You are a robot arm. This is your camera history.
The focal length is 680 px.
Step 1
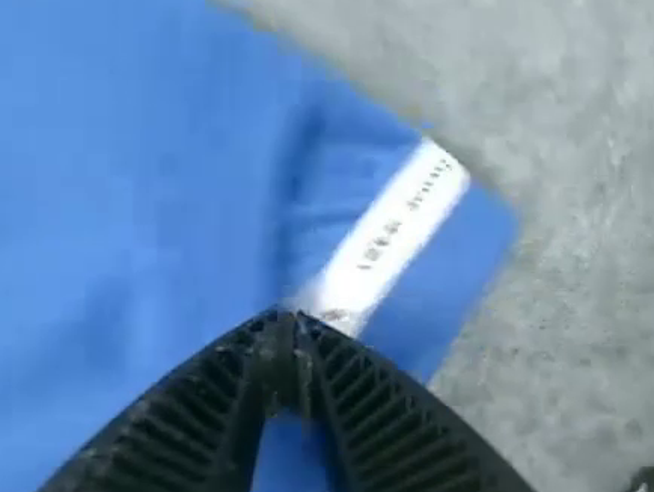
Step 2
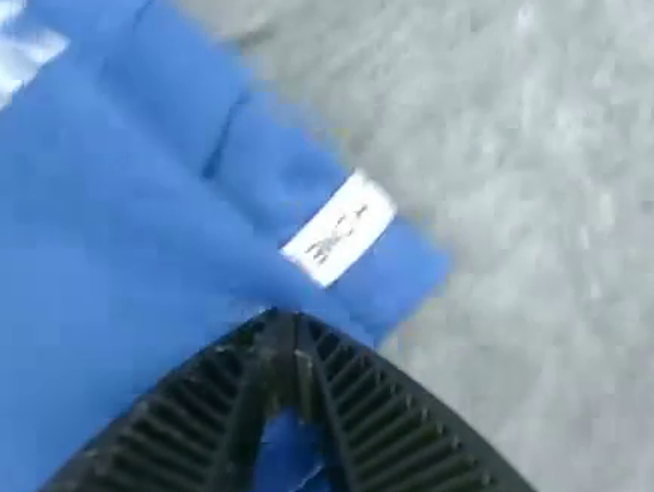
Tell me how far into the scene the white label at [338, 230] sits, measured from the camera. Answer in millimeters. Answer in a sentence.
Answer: The range from the camera to the white label at [338, 230] is 123 mm.
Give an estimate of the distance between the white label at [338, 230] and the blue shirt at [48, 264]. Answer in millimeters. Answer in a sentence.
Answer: Taking depth into account, the white label at [338, 230] and the blue shirt at [48, 264] are 51 mm apart.
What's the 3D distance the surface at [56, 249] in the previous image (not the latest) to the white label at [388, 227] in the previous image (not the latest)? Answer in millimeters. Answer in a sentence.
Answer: Going straight from the surface at [56, 249] in the previous image (not the latest) to the white label at [388, 227] in the previous image (not the latest) covers 70 mm.
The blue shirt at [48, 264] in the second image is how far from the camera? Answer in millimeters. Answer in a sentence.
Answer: The scene depth at the blue shirt at [48, 264] in the second image is 121 mm.
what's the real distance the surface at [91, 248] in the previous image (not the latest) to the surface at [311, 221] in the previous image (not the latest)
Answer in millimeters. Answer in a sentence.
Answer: In the real scene, the surface at [91, 248] in the previous image (not the latest) and the surface at [311, 221] in the previous image (not the latest) are separated by 47 mm, point to point.
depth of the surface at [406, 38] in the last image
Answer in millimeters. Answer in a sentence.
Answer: Looking through the camera, the surface at [406, 38] in the last image is about 119 mm away.
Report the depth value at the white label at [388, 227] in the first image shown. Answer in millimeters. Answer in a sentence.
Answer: The white label at [388, 227] in the first image shown is at a depth of 147 mm.
